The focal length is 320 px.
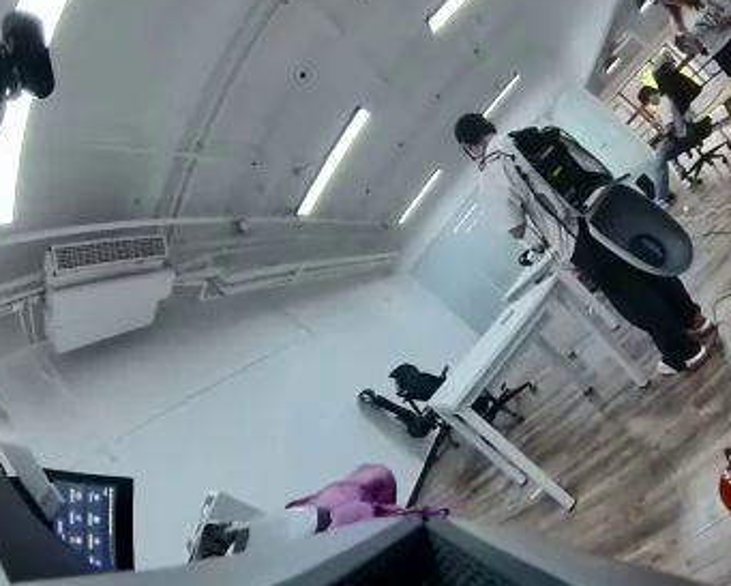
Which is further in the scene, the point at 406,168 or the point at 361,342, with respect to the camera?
the point at 406,168

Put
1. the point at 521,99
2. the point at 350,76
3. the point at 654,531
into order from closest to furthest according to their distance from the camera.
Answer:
the point at 654,531 < the point at 350,76 < the point at 521,99

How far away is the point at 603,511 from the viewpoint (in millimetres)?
842

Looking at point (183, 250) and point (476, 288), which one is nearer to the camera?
point (183, 250)

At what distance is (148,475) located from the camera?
179.5 cm

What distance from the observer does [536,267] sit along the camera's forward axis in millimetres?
2193

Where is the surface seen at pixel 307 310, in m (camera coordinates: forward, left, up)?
(4.220, 0.745, -0.209)

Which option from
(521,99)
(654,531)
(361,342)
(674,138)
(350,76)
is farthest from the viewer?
(521,99)

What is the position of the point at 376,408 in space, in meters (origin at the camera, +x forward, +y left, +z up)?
(3.403, -0.094, -1.260)

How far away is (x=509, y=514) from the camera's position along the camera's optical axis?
135.3cm

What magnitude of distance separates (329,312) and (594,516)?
3.854 meters

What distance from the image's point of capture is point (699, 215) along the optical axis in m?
1.802

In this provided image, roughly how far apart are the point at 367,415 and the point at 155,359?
2081 mm

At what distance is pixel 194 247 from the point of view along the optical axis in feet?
10.110

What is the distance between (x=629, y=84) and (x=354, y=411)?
274.29 inches

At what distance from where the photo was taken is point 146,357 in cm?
249.6

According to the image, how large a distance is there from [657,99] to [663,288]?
267.9 centimetres

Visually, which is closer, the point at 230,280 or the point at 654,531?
the point at 654,531

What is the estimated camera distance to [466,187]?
5.286 metres

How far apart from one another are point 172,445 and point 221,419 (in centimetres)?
45.7

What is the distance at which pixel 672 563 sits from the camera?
1.475 ft

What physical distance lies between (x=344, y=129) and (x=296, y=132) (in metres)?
0.895

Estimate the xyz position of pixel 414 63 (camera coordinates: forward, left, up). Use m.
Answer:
(3.972, -0.531, 3.060)
